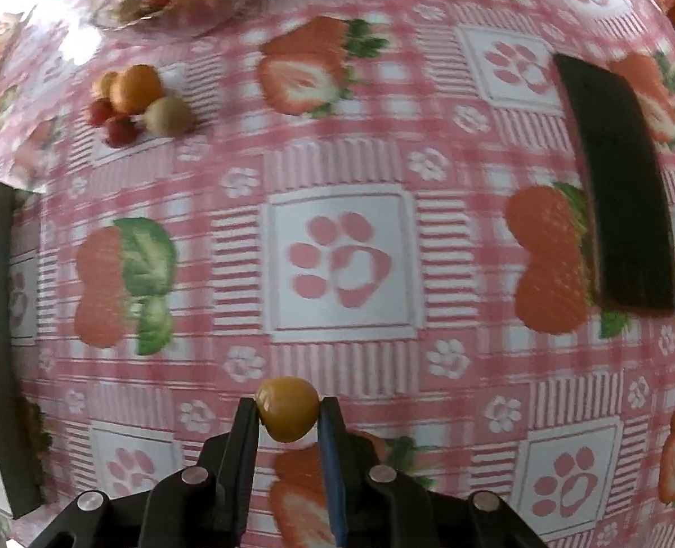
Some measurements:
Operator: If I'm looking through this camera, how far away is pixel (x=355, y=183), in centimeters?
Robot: 17.4
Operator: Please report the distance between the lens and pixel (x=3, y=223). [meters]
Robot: 0.195
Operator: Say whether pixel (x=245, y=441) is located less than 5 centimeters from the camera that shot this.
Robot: No.
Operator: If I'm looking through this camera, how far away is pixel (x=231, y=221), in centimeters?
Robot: 17.9
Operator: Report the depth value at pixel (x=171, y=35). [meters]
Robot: 0.185
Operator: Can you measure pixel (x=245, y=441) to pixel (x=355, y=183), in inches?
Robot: 5.3
